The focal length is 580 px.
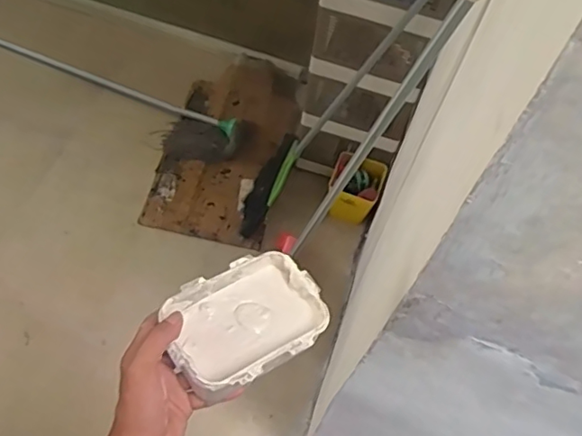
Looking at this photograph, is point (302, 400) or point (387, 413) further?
point (302, 400)

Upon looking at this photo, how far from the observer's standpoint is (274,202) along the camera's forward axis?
176.5 cm

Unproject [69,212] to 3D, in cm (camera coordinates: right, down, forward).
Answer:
(-69.3, -1.8, 180.5)

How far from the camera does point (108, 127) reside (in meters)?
1.97

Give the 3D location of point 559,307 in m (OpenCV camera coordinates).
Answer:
(0.242, 0.081, 0.521)

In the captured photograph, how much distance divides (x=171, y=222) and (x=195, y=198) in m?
0.12

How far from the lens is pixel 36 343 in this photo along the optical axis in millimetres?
1572

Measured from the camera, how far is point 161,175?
1861 millimetres

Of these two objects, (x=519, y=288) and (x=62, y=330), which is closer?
(x=519, y=288)

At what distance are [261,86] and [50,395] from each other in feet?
3.93

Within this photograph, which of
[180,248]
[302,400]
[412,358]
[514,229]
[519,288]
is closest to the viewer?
[514,229]

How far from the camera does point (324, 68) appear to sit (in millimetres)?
1514

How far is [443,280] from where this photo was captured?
53.6 centimetres

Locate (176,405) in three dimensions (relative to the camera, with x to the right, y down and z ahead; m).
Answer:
(-0.101, 0.166, 0.509)

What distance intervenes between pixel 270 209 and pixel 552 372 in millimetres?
1223

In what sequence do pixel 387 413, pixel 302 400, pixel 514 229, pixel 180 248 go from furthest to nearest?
pixel 180 248, pixel 302 400, pixel 387 413, pixel 514 229

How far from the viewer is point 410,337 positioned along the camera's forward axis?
0.67 m

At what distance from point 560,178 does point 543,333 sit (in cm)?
23.9

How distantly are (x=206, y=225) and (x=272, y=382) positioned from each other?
51.5cm

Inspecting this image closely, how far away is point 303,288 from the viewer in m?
0.55

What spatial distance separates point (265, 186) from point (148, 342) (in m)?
1.36

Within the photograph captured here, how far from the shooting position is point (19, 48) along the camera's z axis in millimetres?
2189
